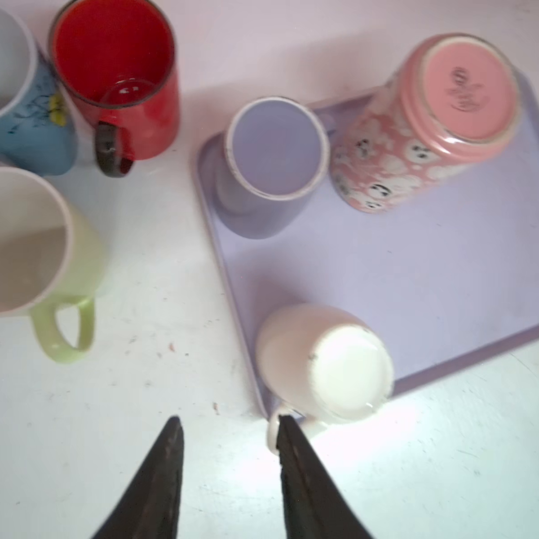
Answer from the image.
Would the NumPy slice img[:, img.shape[1] // 2:] include the pink mug seen at (x=439, y=120)? Return JSON. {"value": "yes"}
If the pink mug seen at (x=439, y=120) were slid straight up to the top edge of the photo, would it still be in the left half? Return JSON. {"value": "no"}
If the red mug seen at (x=109, y=38) got shoved away from the purple mug seen at (x=271, y=171), would it move to the right from the camera's view? Return JSON. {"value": "no"}
Looking from the camera, where would a wedge on the red mug seen at (x=109, y=38) stop it from drifting sideways into the purple mug seen at (x=271, y=171), right or left? Return JSON. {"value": "right"}
